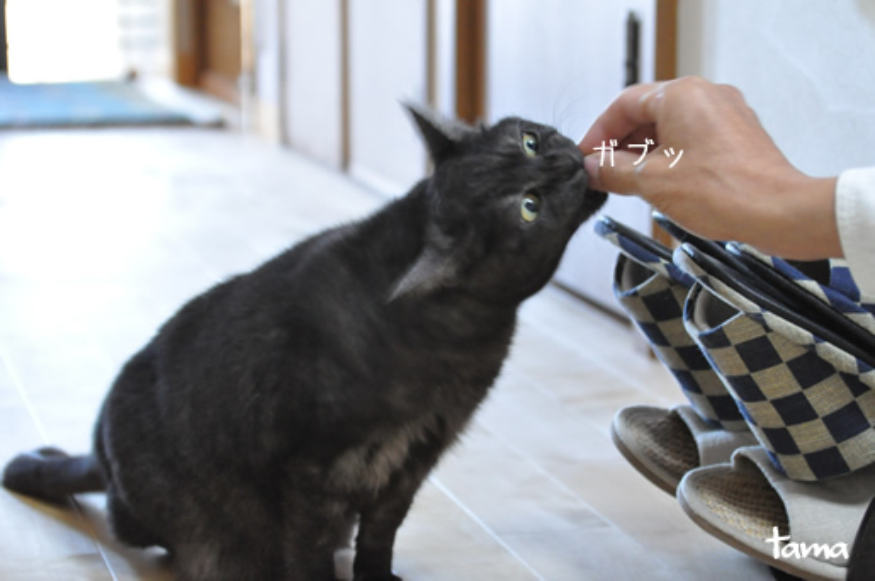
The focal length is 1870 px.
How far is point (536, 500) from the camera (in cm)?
134.1
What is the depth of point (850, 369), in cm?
106.1
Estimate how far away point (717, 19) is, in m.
1.552
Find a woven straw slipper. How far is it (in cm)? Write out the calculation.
Location: (671, 442)
Edges: (612, 437), (753, 444)
Span in the image = sqrt((753 - 612)^2 + (444 - 437)^2) = 141 px
True span ≈ 9.1 cm
Depth = focal length * true span / span in the image = 1870 * 9.1 / 141 = 120.7 cm
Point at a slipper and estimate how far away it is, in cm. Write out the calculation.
Location: (665, 320)
Edges: (609, 218), (731, 430)
Span in the image = sqrt((731 - 609)^2 + (430 - 218)^2) = 245 px
True span ≈ 15.6 cm
Depth = focal length * true span / span in the image = 1870 * 15.6 / 245 = 119.1 cm
